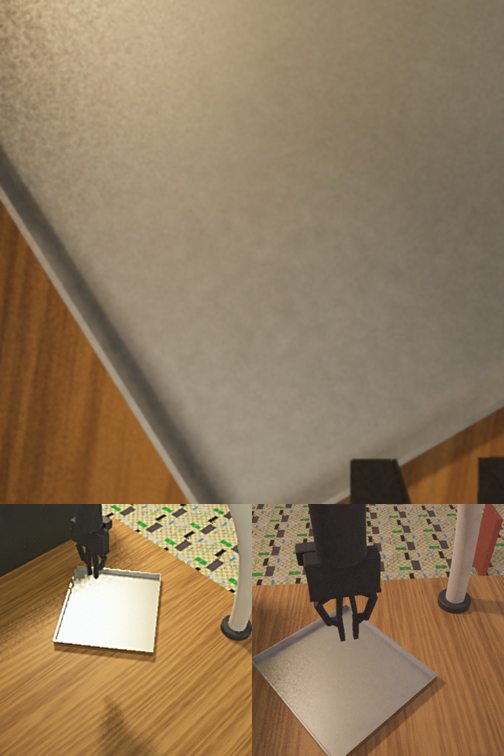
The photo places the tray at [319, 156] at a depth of 31.7 cm.
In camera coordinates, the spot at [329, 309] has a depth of 32.3 cm.
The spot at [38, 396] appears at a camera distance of 34.0 cm.
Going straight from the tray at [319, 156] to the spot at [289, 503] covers 16.1 cm.
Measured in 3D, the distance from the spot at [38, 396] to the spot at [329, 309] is 14.1 cm.
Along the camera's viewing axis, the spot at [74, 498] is 34.3 cm out.
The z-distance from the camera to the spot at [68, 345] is 33.7 cm.
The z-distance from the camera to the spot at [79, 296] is 32.5 cm.
